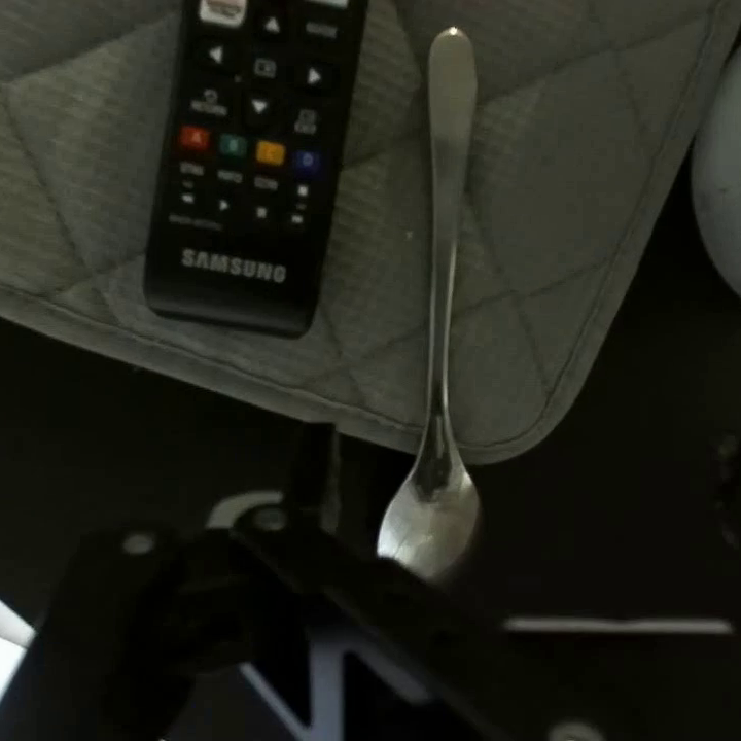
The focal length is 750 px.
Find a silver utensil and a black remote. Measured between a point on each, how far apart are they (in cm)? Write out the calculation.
Silver utensil: pixel (429, 523), depth ≈ 23.2 cm
Black remote: pixel (269, 49), depth ≈ 18.1 cm
Gap across the image ≈ 13.1 cm
Depth gap = 23.2 − 18.1 = 5.1 cm
Total distance = √(gap across the image² + depth gap²) = √(13.1² + 5.1²) = 14.1 cm
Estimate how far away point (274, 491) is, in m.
0.232
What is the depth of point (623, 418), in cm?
24.3
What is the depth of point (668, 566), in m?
0.256
